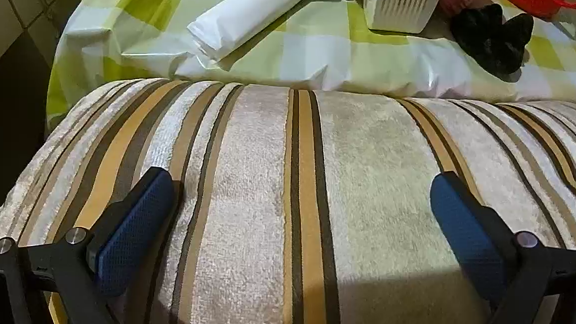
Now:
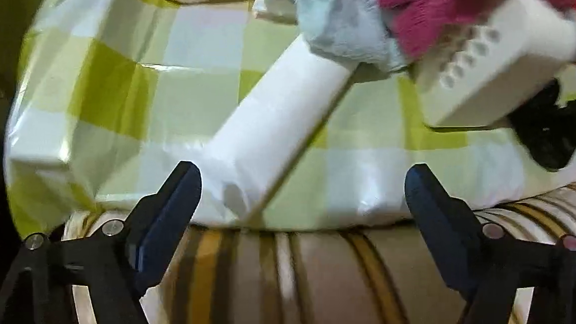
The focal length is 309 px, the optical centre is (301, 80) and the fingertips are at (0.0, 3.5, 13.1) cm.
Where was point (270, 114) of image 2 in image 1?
[244, 0]
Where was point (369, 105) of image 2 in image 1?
[322, 13]
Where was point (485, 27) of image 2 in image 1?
out of view
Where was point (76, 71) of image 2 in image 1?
out of view
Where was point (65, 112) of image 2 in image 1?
[114, 7]
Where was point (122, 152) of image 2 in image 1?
[146, 34]
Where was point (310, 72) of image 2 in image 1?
out of view
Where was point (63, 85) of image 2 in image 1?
out of view
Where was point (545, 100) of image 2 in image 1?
[487, 20]
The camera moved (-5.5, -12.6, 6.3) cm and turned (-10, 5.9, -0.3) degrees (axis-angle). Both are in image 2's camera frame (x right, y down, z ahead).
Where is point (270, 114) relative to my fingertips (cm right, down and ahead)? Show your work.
Same point in image 1: (244, 0)
Lens distortion: small
Without the rotation = (244, 0) rotated by (10, -5.9, 0.3) degrees = (206, -64)
Disparity in y = -64 - 114 = -178 px
Pixels from centre = -64 - 80 = -144 px
Depth = (focal length * move down - pixels from centre * move ahead) / disparity = (309 * (-12.6) - (-144) * 6.3) / (-178) = (-3893.4 - (-907.2)) / (-178) = -2986.2 / (-178) = 16.8 cm
Right of the camera = (x - centre x) * depth / focal length = (270 - 301) * 16.8 / 309 = -1.7 cm
Down from the camera = (y - centre y) * depth / focal length = (114 - 80) * 16.8 / 309 = 1.8 cm
Offset = (right, down, depth) - fingertips = (-1.7, 1.8, 16.8) - (0.0, 3.5, 13.1) = (-1.7, -1.7, 3.7) cm
Between the fingers? no
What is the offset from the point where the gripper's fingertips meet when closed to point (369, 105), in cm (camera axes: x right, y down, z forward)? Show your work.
Same point in image 1: (322, 13)
Lens distortion: small
Without the rotation = (322, 13) rotated by (10, -5.9, 0.3) degrees = (291, -46)
Disparity in y = -46 - 105 = -151 px
Pixels from centre = -46 - 80 = -126 px
Depth = (focal length * move down - pixels from centre * move ahead) / disparity = (309 * (-12.6) - (-126) * 6.3) / (-151) = (-3893.4 - (-793.8)) / (-151) = -3099.6 / (-151) = 20.5 cm
Right of the camera = (x - centre x) * depth / focal length = (369 - 301) * 20.5 / 309 = 4.5 cm
Down from the camera = (y - centre y) * depth / focal length = (105 - 80) * 20.5 / 309 = 1.7 cm
Offset = (right, down, depth) - fingertips = (4.5, 1.7, 20.5) - (0.0, 3.5, 13.1) = (4.5, -1.8, 7.4) cm
Between the fingers? no
